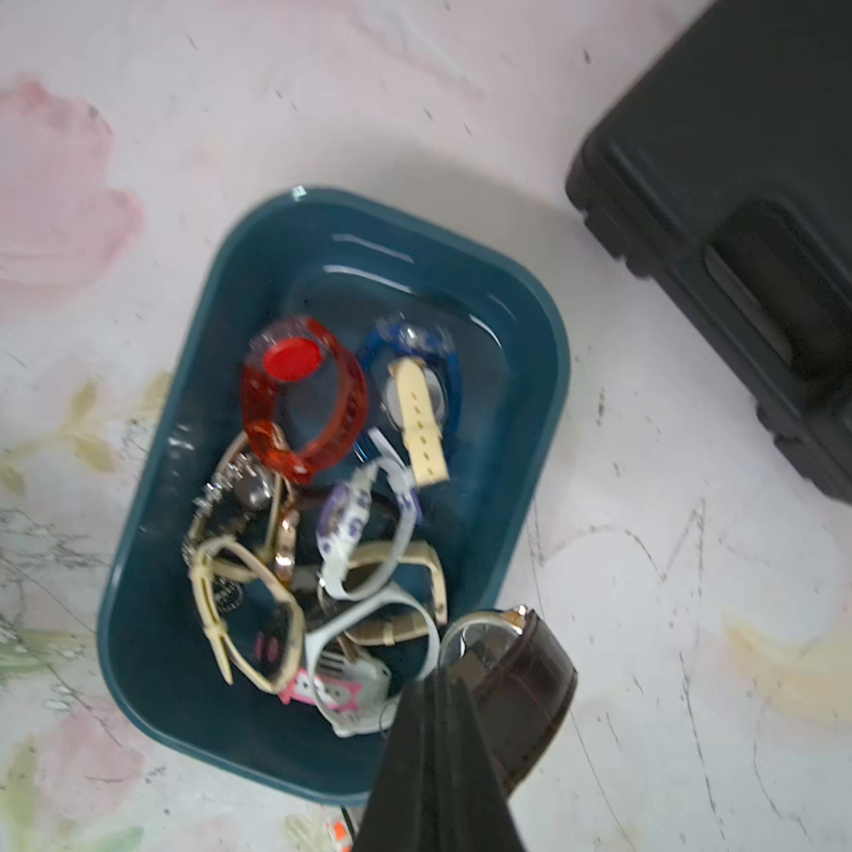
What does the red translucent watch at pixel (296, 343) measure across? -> 2.7 inches
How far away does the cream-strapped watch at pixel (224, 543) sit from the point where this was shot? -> 9.3 inches
